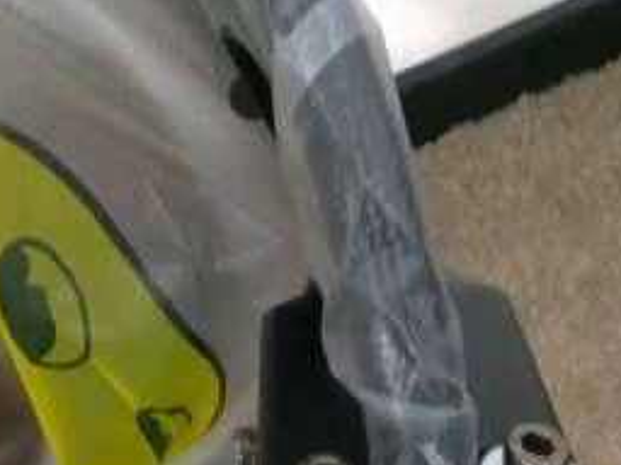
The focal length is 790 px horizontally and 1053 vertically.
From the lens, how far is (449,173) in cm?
52.0

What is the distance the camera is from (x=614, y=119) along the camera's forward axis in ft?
1.700

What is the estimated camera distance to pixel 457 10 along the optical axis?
19.26 inches

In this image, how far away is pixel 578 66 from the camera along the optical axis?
53.1 cm

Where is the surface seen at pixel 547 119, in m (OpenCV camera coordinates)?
(0.155, -0.055, 0.526)

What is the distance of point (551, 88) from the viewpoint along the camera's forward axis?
536 mm

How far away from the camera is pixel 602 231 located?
0.482 metres

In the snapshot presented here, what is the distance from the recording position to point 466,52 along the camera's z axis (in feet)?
1.659

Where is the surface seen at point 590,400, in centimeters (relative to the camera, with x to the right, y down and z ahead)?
(15.3, 6.9, 43.2)

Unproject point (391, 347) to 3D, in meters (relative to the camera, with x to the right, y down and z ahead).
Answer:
(0.009, 0.010, 0.089)

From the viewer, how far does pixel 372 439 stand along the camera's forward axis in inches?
3.59

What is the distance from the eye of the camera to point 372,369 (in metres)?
0.091
